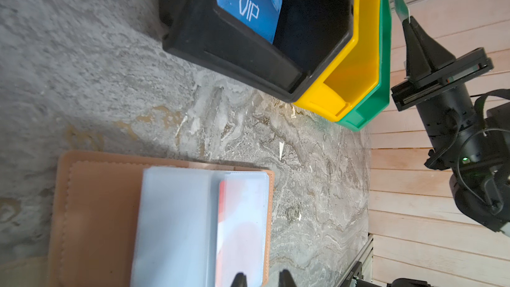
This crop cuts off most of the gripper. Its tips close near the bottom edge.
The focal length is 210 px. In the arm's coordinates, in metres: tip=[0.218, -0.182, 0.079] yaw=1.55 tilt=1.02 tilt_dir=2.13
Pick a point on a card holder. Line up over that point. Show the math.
Card holder: at (99, 229)
Spot straight below the gripper: (196, 253)
Gap right in the image ≈ -0.044 m
Gap up in the image ≈ 0.022 m
Image right, in the arm's axes = (cos(yaw), sin(yaw)) = (cos(1.55), sin(1.55)) = (0.021, 1.000)
Image up, in the arm's axes = (-sin(yaw), cos(yaw)) = (-1.000, 0.021)
Move = gap right · image right + gap up · image up = -0.044 · (0.021, 1.000) + 0.022 · (-1.000, 0.021) = (-0.023, -0.044) m
Goal = tip + move = (0.218, -0.182) + (-0.023, -0.044) = (0.195, -0.226) m
Distance to move = √((-0.023)² + (-0.044)²) = 0.050 m
Lined up to begin with (within 0.02 m)? 0.050 ≥ 0.02, so no
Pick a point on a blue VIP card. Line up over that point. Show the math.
Blue VIP card: at (248, 8)
Spot straight below the gripper: (196, 253)
Gap right in the image ≈ 0.037 m
Gap up in the image ≈ 0.155 m
Image right, in the arm's axes = (cos(yaw), sin(yaw)) = (cos(1.55), sin(1.55)) = (0.021, 1.000)
Image up, in the arm's axes = (-sin(yaw), cos(yaw)) = (-1.000, 0.021)
Move = gap right · image right + gap up · image up = 0.037 · (0.021, 1.000) + 0.155 · (-1.000, 0.021) = (-0.154, 0.040) m
Goal = tip + move = (0.218, -0.182) + (-0.154, 0.040) = (0.064, -0.142) m
Distance to move = √((-0.154)² + 0.040²) = 0.159 m
Lined up to begin with (within 0.02 m)? 0.159 ≥ 0.02, so no
